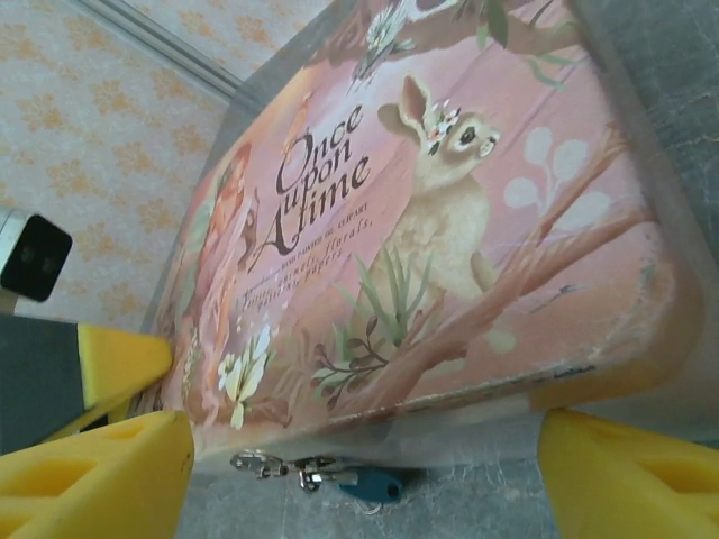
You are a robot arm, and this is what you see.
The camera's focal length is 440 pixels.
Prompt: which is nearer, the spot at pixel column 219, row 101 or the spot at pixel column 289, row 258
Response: spot at pixel column 289, row 258

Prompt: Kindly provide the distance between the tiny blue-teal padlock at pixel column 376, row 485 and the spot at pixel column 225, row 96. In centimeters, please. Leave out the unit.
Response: 74.7

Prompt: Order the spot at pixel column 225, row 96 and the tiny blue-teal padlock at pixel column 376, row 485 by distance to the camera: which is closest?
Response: tiny blue-teal padlock at pixel column 376, row 485

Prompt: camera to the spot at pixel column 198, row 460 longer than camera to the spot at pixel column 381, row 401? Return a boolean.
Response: true

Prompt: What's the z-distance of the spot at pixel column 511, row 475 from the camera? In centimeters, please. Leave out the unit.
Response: 15.1

